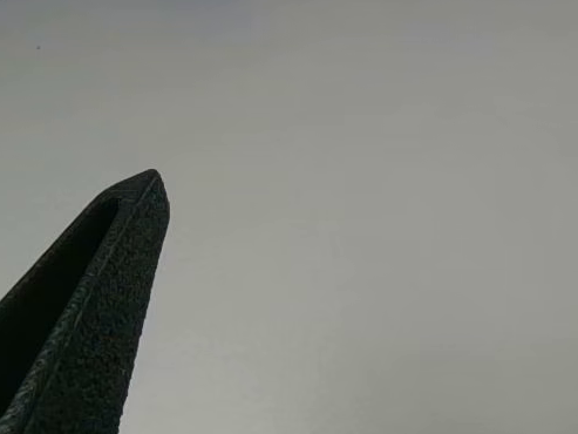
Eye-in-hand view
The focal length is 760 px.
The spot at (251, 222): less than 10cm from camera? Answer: No.
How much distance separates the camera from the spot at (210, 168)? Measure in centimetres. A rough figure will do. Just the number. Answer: 36
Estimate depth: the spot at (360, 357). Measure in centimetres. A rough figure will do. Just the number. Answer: 27
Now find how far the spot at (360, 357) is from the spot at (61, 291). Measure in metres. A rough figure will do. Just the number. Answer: 0.18
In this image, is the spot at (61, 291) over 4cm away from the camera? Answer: Yes.
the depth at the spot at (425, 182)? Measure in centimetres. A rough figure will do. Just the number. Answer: 33
